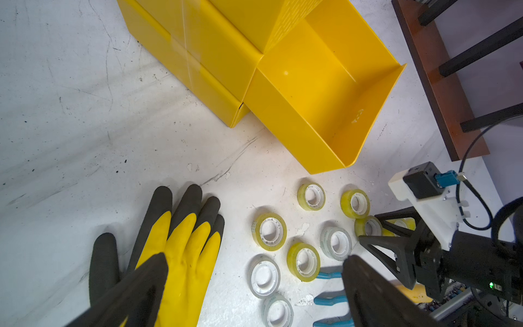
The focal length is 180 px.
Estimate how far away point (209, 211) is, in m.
0.237
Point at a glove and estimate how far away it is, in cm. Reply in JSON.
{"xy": [184, 234], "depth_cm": 21.8}
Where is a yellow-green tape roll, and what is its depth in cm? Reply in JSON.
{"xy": [302, 254], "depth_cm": 28.3}
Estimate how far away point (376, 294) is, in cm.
7.4
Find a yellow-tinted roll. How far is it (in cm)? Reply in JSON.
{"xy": [355, 202], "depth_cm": 33.1}
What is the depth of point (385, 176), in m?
0.378
